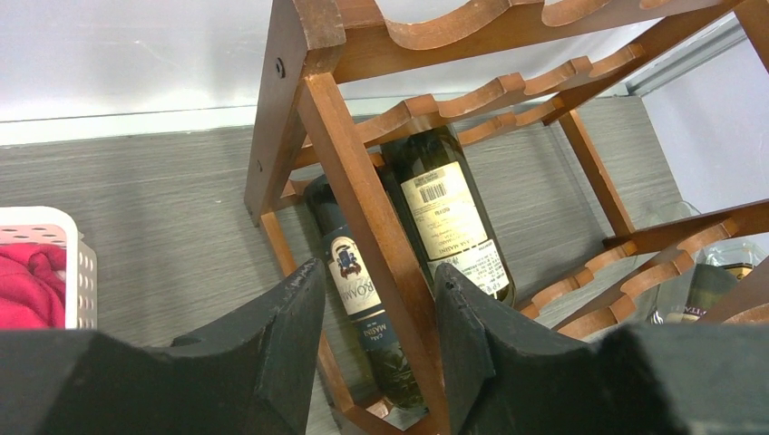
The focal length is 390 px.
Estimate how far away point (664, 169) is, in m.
0.623
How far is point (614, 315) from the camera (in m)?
0.307
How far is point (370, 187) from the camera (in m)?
0.145
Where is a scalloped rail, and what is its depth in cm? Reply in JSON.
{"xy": [420, 113], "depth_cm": 28.9}
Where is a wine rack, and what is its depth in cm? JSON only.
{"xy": [335, 44], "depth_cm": 13.7}
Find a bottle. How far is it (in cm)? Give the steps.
Pixel: (391, 369)
Opposite edges: (309, 184), (408, 409)
Apparent span = sqrt((408 - 309)**2 + (409 - 184)**2) = 246 px
Physical span ~ 20.2 cm
Distance from the camera = focal length * physical span / apparent span = 390 * 20.2 / 246 = 32.0 cm
